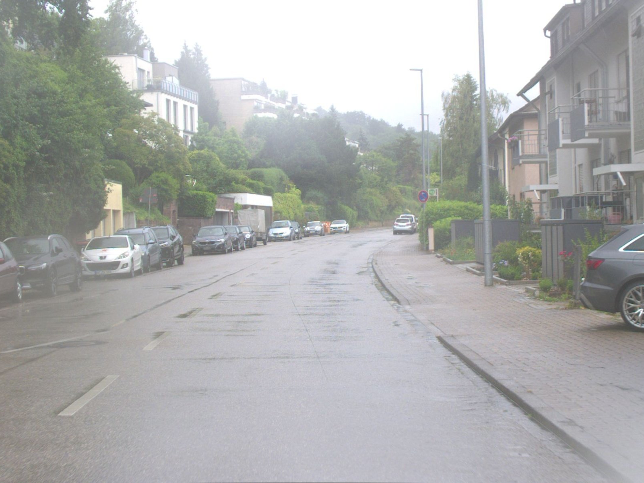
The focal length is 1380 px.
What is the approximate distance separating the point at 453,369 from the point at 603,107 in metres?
31.1

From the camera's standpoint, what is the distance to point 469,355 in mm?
17149

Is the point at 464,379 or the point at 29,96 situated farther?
the point at 29,96

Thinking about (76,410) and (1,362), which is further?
(1,362)

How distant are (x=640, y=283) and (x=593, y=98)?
101ft

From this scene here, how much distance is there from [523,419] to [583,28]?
41.5 meters

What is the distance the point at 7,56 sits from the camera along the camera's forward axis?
47.5 meters

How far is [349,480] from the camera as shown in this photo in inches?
344

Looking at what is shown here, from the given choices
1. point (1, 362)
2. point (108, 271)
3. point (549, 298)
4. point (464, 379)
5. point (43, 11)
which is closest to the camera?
point (464, 379)

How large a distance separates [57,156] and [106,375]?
112 feet

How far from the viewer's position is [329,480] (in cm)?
882

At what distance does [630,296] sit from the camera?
17.3m

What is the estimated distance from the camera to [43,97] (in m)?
49.1

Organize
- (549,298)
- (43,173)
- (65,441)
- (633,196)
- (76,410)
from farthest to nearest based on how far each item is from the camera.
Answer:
(43,173) > (633,196) > (549,298) > (76,410) > (65,441)

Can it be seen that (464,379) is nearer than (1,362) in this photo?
Yes

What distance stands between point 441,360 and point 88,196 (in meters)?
39.5

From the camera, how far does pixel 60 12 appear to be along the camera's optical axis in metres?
72.6

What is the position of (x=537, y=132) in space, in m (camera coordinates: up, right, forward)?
(5.06, 10.03, 64.45)

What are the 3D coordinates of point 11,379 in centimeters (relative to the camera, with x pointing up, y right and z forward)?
(-146, -331, 1465)

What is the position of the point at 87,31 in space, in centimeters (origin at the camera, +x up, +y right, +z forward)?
(1096, -1226, 7207)

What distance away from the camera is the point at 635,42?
3923 cm

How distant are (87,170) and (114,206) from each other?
6266 millimetres

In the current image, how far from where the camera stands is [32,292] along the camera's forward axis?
30990 millimetres
